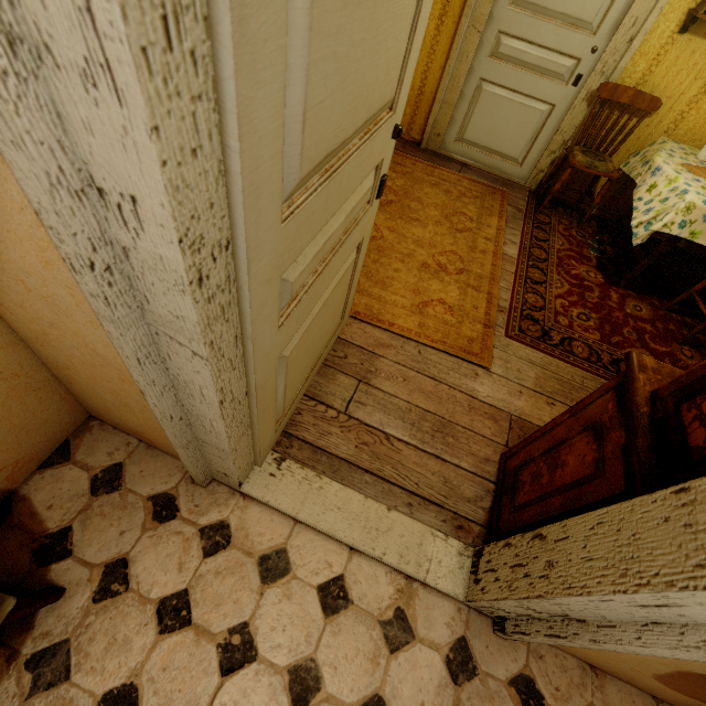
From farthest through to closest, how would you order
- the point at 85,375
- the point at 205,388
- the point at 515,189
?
the point at 515,189, the point at 85,375, the point at 205,388

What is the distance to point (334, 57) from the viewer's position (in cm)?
68

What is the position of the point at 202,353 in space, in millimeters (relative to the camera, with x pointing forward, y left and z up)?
(770, 328, -1)

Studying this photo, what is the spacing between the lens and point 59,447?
5.27 feet

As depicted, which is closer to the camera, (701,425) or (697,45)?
(701,425)

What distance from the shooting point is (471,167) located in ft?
13.7

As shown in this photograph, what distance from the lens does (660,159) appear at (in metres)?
2.89

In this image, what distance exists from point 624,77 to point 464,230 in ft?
6.44

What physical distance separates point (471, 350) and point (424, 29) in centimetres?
173

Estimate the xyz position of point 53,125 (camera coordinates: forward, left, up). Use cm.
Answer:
(44, 38, 29)

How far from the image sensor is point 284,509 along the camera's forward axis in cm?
160

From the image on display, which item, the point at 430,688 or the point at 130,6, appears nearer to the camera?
the point at 130,6

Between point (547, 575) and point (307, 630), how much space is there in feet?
3.05

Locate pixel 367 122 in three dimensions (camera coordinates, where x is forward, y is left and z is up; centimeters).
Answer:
(106, -4, 69)

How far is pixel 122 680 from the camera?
1.22m

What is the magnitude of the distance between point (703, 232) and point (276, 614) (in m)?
3.69

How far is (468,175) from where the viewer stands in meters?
4.01

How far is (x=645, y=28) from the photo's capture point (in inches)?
115

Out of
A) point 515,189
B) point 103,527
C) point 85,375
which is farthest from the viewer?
point 515,189

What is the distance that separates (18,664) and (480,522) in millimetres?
1872

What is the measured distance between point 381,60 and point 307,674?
2.02 m

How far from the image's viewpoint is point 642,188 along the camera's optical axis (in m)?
2.94

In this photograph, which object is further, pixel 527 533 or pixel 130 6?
pixel 527 533
